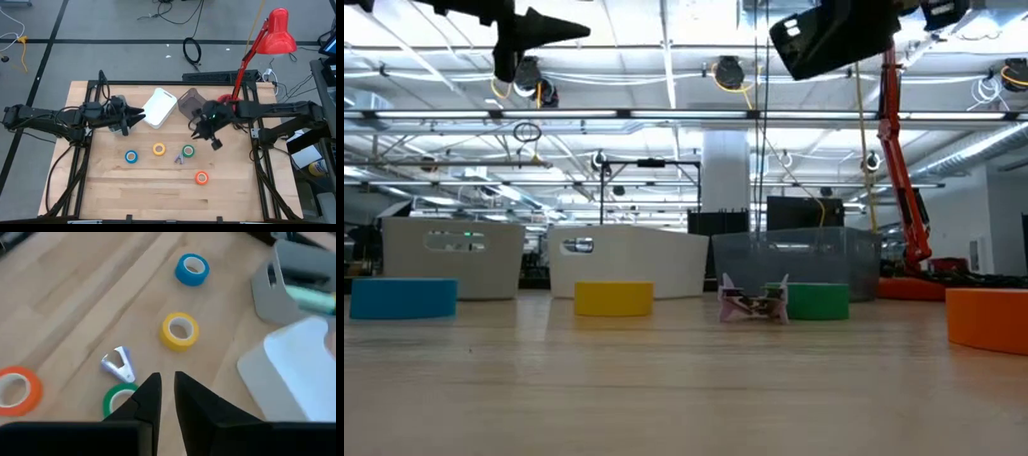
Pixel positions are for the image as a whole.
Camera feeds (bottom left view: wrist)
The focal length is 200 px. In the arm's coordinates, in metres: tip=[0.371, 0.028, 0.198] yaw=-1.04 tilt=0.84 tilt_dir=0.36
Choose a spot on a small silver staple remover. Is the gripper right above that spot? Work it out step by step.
Small silver staple remover: at (124, 371)
Where the gripper would land: (130, 419)
Offset right in the image ≈ -0.012 m
Offset up in the image ≈ 0.064 m
Image right, in the arm's axes = (cos(yaw), sin(yaw)) = (cos(-1.04), sin(-1.04)) = (0.506, -0.862)
Image up, in the arm's axes = (-sin(yaw), cos(yaw)) = (0.862, 0.506)
Move = offset right × image right + offset up × image up = -0.012 × (0.506, -0.862) + 0.064 × (0.862, 0.506) = (0.049, 0.043) m
New position = tip + move = (0.371, 0.028) + (0.049, 0.043) = (0.420, 0.071) m
Length of the move = √(0.049² + 0.043²) = 0.065 m
Lined up (within 0.02 m)? 0.065 ≥ 0.02, so no
